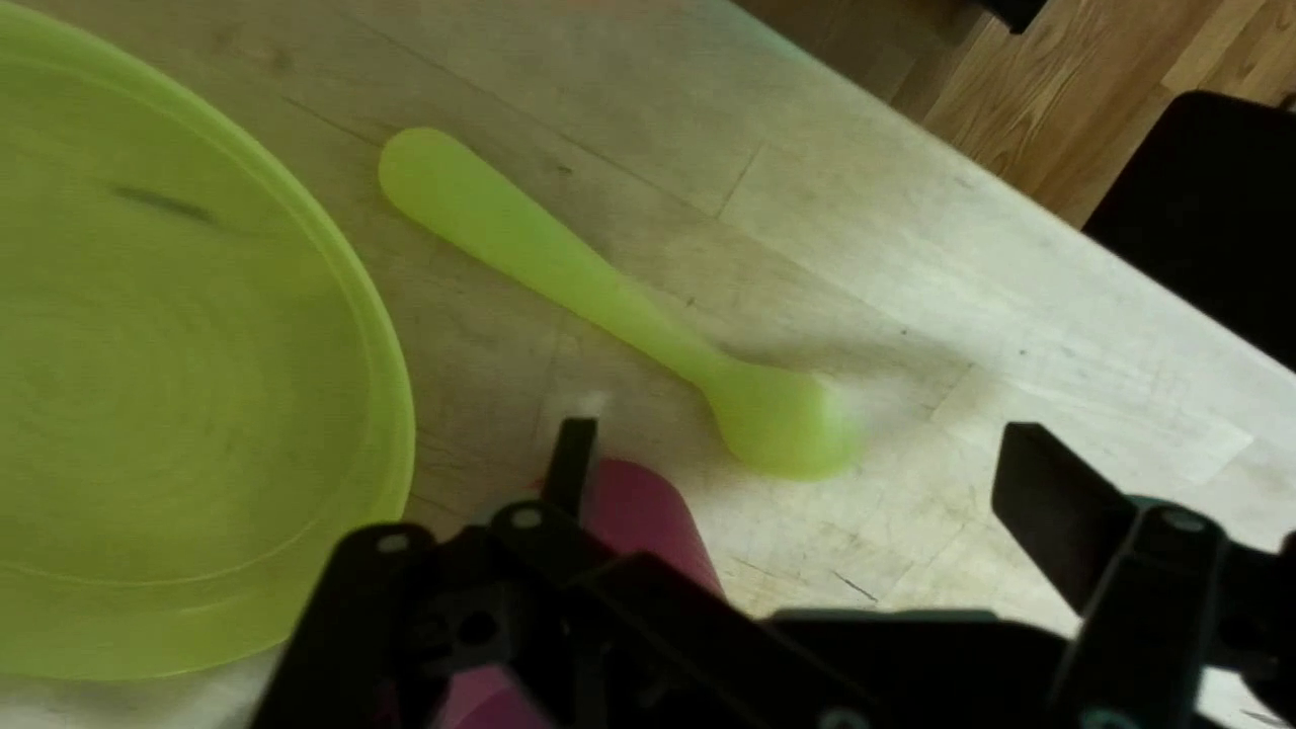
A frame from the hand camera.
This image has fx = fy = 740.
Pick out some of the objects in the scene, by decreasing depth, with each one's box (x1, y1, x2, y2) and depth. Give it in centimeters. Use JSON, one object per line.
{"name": "black chair", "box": [1083, 92, 1296, 371], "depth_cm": 95.5}
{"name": "yellow-green plastic spoon", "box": [380, 129, 863, 481], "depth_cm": 21.6}
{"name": "yellow-green plastic plate", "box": [0, 0, 413, 679], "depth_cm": 19.8}

